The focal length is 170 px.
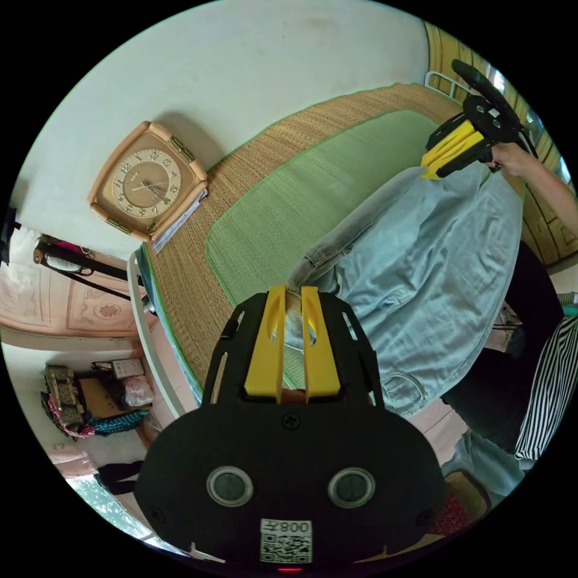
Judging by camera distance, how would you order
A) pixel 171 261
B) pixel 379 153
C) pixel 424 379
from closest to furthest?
pixel 424 379
pixel 379 153
pixel 171 261

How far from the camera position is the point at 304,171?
50.7 centimetres

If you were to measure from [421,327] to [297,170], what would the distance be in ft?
2.09

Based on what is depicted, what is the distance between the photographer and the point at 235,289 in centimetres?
51.6

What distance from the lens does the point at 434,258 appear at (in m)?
0.34

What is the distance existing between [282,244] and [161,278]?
0.57 m

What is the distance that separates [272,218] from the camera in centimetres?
51.5

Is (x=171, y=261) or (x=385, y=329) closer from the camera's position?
(x=385, y=329)

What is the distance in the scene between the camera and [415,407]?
0.32 metres

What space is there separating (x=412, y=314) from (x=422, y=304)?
3.8 cm

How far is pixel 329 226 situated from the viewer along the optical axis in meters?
0.46

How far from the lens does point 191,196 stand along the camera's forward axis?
1.919 feet

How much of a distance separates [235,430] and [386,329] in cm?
41.4

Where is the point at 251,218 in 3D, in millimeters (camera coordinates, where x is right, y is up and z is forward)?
(-134, 261, 534)

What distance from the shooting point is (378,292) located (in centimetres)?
38.9

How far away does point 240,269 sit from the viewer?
52.0cm

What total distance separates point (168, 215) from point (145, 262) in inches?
10.54

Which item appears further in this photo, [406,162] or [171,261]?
[171,261]

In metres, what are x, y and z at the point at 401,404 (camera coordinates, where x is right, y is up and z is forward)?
(0.289, -0.288, 0.330)

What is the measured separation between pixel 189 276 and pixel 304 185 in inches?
20.99

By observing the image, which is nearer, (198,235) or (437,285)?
(437,285)

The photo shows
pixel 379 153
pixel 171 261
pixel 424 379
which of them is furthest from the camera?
pixel 171 261

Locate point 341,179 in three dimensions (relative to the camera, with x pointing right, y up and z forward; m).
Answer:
(0.168, 0.381, 0.471)
